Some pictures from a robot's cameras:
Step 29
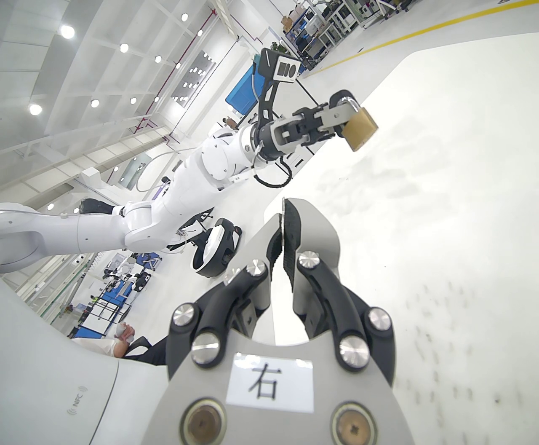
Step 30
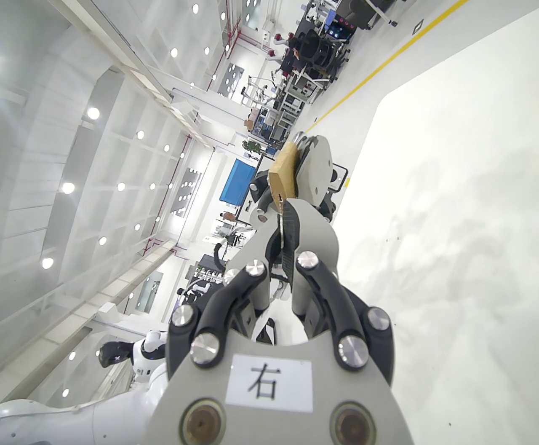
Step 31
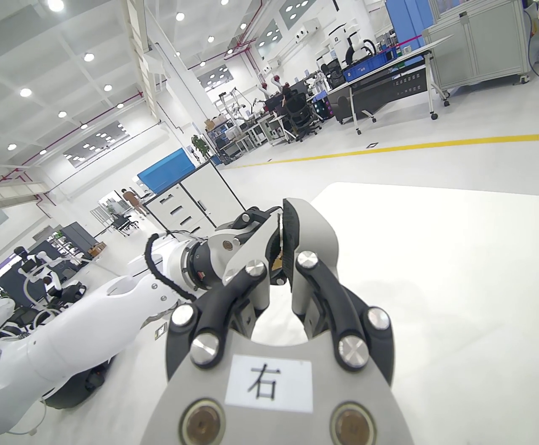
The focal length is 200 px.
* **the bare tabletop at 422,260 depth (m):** 0.30
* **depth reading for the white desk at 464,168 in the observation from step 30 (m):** 0.25
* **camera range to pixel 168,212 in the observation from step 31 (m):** 1.60
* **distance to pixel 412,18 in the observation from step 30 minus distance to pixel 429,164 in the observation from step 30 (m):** 1.54
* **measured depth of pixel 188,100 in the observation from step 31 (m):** 4.40
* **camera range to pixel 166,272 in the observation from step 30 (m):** 5.66
